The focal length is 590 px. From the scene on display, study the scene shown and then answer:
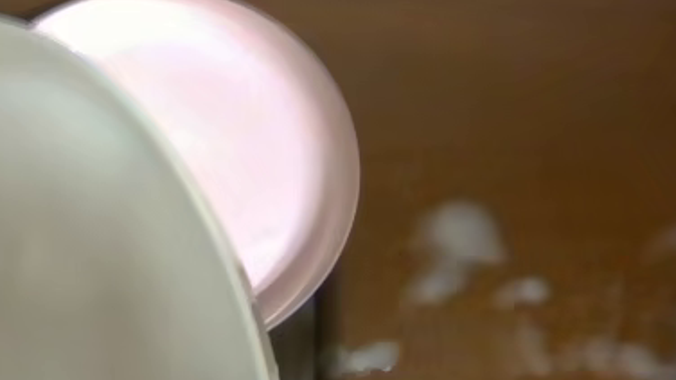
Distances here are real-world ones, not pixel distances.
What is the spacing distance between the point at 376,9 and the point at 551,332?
0.741ft

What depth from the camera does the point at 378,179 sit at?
338mm

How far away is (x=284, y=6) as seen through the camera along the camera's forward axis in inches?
14.89

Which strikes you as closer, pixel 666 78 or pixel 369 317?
pixel 369 317

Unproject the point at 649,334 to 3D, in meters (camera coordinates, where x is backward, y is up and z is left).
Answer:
(-0.338, -0.081, -0.173)

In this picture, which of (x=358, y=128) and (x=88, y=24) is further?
(x=358, y=128)

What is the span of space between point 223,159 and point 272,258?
61mm

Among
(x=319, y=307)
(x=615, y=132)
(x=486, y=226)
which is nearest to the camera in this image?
(x=319, y=307)

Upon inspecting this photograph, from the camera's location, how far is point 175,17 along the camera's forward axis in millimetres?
311

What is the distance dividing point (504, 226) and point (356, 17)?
0.532ft

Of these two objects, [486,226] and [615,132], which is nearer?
[486,226]

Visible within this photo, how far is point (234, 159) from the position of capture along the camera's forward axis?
1.029 ft

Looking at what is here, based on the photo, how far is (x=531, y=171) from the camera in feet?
1.204

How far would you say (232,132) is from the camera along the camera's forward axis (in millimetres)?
318

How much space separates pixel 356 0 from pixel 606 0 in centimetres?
19.1

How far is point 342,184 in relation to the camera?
32.6 cm

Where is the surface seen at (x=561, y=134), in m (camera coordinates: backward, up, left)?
(-0.387, 0.034, -0.140)

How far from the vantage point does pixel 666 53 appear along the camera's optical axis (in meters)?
0.443

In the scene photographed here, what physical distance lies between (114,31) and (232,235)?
0.125 meters

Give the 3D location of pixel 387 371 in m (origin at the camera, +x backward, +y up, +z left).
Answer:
(-0.291, -0.091, -0.024)

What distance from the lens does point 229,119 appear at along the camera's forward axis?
319 mm

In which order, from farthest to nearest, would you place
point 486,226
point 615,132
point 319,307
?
point 615,132 > point 486,226 > point 319,307

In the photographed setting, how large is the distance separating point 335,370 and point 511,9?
11.05 inches
